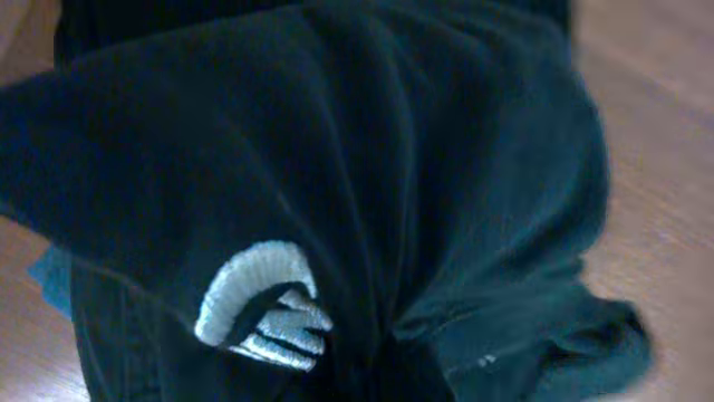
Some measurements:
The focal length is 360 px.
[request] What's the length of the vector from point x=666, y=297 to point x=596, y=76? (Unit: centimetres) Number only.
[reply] 18.6
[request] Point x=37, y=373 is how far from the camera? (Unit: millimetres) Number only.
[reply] 285
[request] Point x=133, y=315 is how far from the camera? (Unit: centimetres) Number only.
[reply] 18.3
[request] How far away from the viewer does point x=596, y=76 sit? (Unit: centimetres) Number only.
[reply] 28.4
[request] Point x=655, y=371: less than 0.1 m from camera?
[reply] no
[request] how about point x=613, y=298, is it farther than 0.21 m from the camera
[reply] yes
